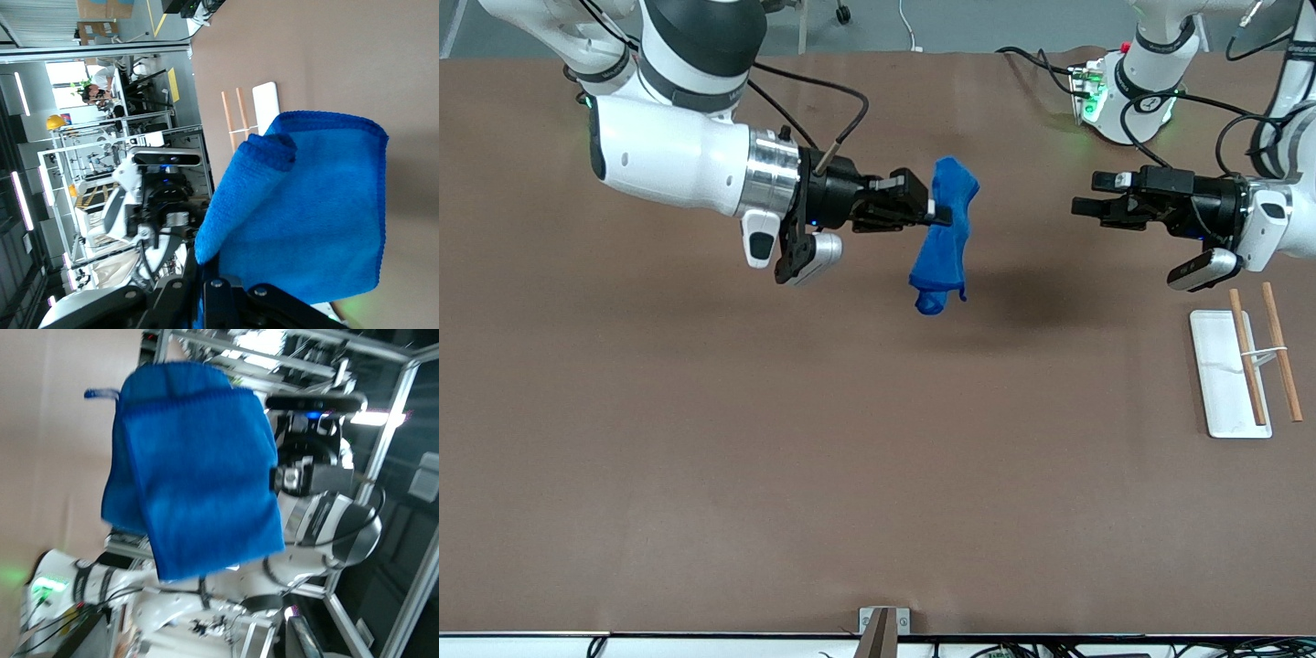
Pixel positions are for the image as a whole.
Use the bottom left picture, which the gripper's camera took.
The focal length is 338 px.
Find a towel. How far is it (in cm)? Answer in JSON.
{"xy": [194, 472], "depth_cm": 25.4}
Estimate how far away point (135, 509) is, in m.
0.258
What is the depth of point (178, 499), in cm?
25.0
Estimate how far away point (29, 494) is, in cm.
80.7
